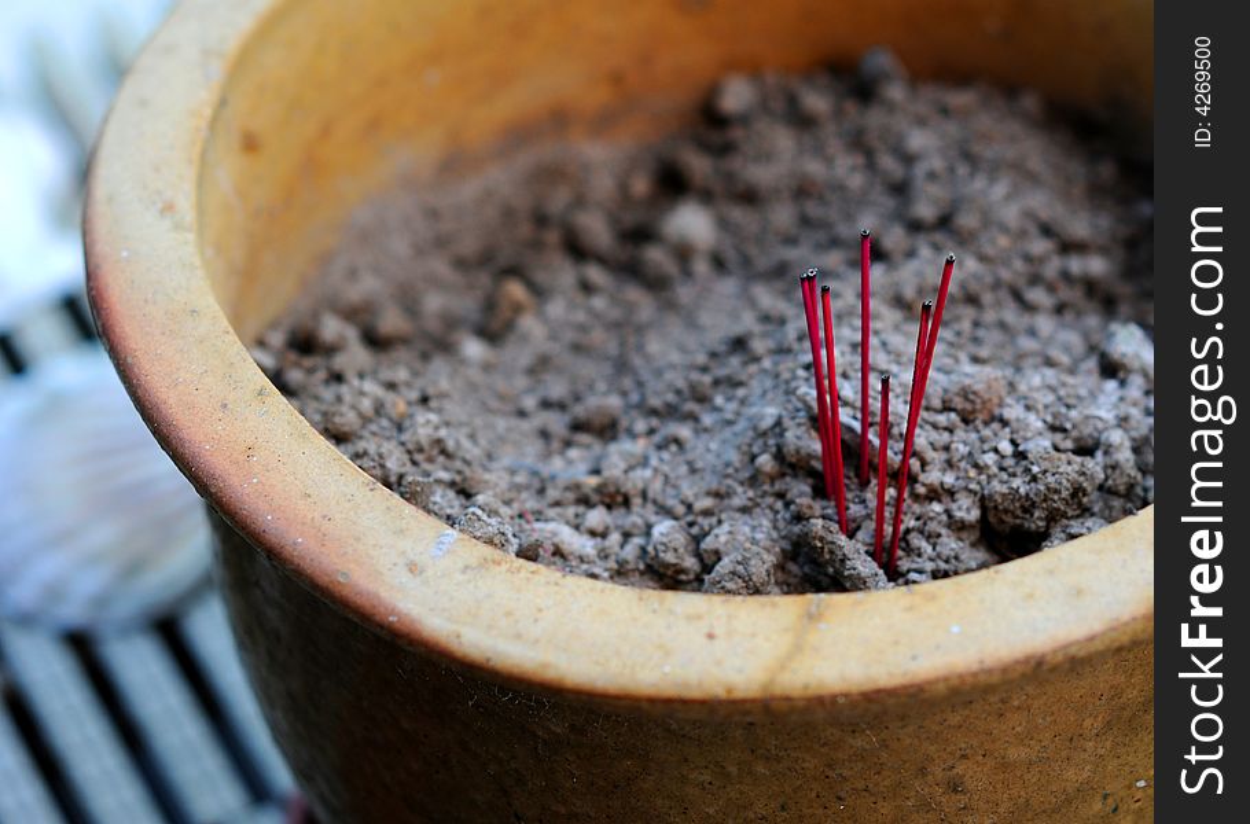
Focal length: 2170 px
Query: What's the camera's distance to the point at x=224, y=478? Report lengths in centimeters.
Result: 44.3 cm
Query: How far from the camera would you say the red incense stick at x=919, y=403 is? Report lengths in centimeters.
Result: 47.0 cm
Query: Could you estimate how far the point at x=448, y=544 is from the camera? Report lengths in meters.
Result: 0.432 m
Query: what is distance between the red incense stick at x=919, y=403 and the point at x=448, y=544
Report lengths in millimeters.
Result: 110 mm
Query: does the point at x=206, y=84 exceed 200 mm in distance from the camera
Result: yes
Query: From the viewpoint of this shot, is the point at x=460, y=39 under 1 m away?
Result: yes
